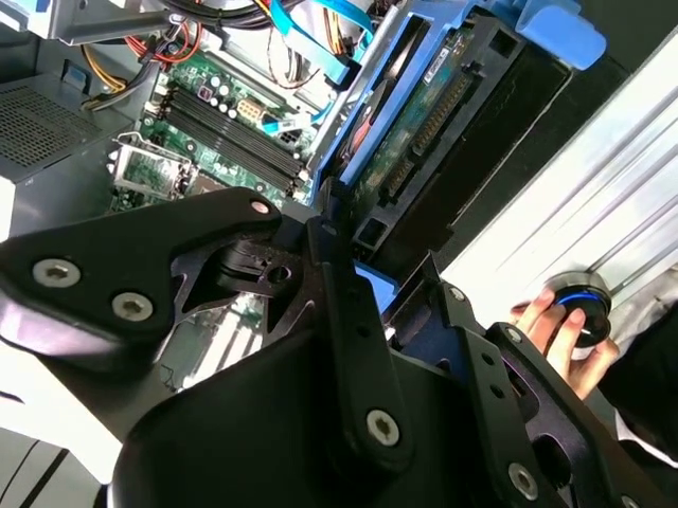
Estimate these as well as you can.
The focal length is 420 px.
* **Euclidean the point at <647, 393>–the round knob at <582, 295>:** 0.445 metres
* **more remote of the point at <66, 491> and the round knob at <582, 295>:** the point at <66, 491>
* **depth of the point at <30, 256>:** 0.066 metres
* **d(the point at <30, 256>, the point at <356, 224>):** 0.086 metres
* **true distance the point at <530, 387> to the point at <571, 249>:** 0.370 metres
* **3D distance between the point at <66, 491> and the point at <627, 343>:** 1.404 metres
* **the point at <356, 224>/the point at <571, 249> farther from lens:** the point at <571, 249>
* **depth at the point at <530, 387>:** 0.107 metres
